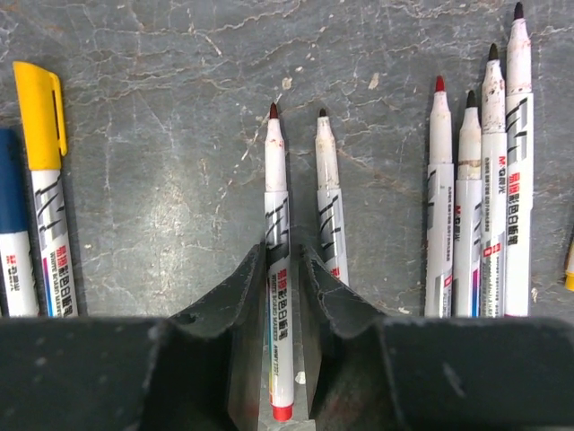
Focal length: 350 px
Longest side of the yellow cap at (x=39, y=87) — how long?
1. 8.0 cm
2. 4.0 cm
2
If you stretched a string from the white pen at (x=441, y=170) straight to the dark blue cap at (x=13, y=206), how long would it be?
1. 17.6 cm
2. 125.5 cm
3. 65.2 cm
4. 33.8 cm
1
